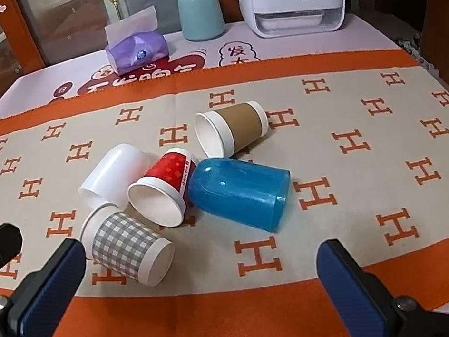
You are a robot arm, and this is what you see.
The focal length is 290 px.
In a top-to-bottom list of what's in the photo, would the blue plastic cup at (243, 192) be placed after the plain cup at (228, 130)?
Yes
Which direction, right or left as seen in the image, should the red cup at (159, 194) be nudged to get it farther from the plain cup at (228, 130)?
Left
Seen from the camera, is the motion right or left when the hand shifts sideways from where the blue plastic cup at (243, 192) is to where the red cup at (159, 194) is?
Left
Counting sideways only, which of the white cup at (124, 162) or the blue plastic cup at (243, 192) sits farther from the left side of the frame?
The blue plastic cup
Want the white cup at (124, 162) closer to the image centre? Push it from which side, left or right?
Left
